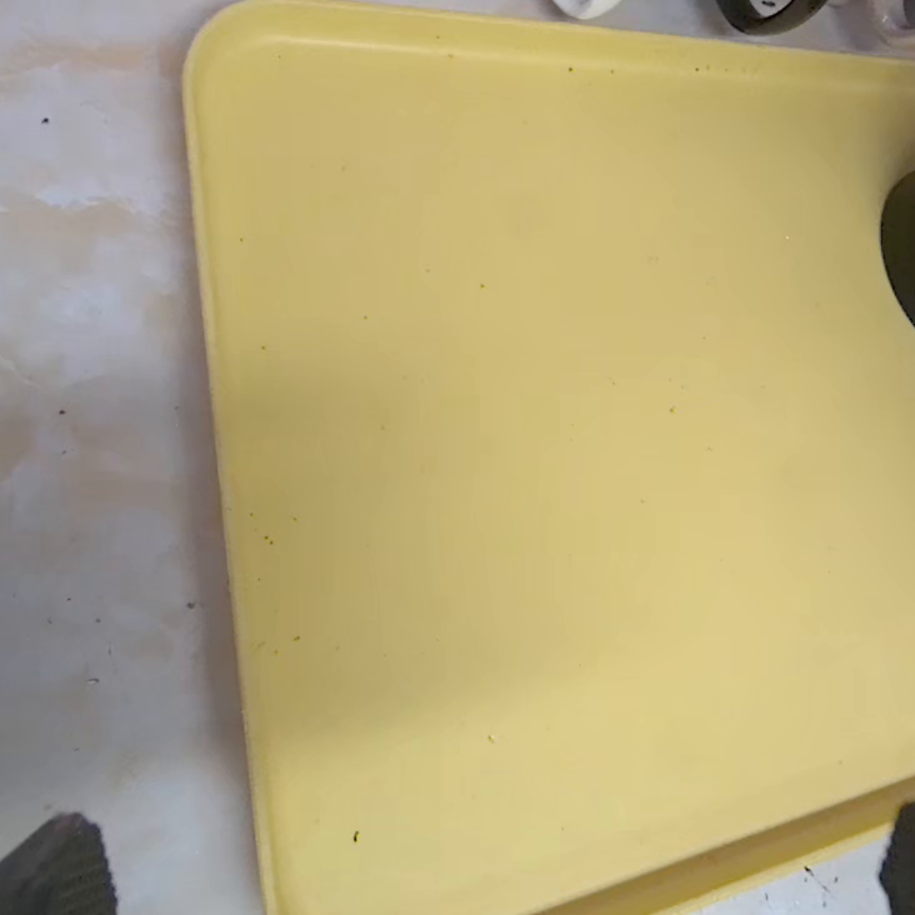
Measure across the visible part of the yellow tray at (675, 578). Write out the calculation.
True size: about 27.9 cm
Edges: (448, 14), (782, 870)
Apparent size = sqrt((782 - 448)^2 + (870 - 14)^2) = 919 px
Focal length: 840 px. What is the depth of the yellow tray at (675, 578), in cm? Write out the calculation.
Depth = focal length * true size / apparent size = 840 * 27.9 / 919 = 25.5 cm
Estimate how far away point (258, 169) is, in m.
0.26
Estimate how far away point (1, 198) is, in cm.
23.1
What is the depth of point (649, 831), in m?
0.24
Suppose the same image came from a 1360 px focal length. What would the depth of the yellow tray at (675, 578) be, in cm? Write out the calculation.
Depth = focal length * true size / apparent size = 1360 * 27.9 / 919 = 41.3 cm
